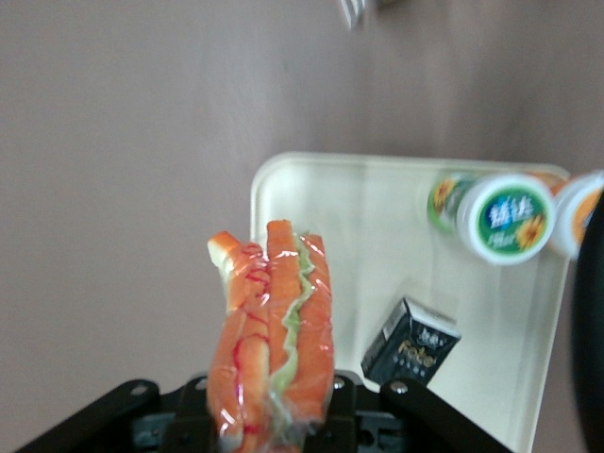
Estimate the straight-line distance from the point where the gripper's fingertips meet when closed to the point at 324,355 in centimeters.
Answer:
5.5

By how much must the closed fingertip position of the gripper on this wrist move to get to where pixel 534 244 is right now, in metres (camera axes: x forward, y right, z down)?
(0.066, 0.150, -0.042)

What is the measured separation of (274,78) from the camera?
0.925 feet

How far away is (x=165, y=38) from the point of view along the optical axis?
275 mm

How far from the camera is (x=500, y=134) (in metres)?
0.29

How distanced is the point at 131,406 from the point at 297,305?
54 mm

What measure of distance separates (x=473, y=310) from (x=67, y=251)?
356mm

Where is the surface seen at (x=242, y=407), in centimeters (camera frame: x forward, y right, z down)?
(9.2, -1.6, 4.6)

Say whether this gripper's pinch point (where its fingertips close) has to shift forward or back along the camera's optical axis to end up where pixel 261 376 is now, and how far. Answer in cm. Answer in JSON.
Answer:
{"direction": "back", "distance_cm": 5.8}

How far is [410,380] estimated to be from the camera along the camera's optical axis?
10.8 cm

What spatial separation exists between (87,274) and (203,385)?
259 mm

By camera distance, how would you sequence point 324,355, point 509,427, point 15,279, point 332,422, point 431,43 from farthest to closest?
point 509,427 > point 15,279 > point 431,43 > point 324,355 > point 332,422

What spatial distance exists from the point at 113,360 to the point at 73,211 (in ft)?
0.46

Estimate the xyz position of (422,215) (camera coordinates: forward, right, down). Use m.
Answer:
(0.302, 0.097, -0.009)

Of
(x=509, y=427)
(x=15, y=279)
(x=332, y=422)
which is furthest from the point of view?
(x=509, y=427)

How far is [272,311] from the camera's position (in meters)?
0.11

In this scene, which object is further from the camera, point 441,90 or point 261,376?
point 441,90

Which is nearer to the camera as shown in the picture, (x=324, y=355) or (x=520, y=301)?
(x=324, y=355)

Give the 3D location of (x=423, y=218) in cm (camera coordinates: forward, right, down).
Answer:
(30.3, 9.8, -0.7)

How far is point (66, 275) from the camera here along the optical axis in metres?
0.31

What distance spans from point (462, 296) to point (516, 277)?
4.9cm

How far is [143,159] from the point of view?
0.29 meters

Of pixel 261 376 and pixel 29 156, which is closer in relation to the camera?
pixel 261 376

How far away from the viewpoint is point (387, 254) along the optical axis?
0.31 m

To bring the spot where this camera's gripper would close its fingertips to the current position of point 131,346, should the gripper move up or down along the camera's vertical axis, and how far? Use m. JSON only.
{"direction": "down", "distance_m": 0.055}

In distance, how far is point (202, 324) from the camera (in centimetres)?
32.3

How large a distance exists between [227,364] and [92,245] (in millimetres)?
262
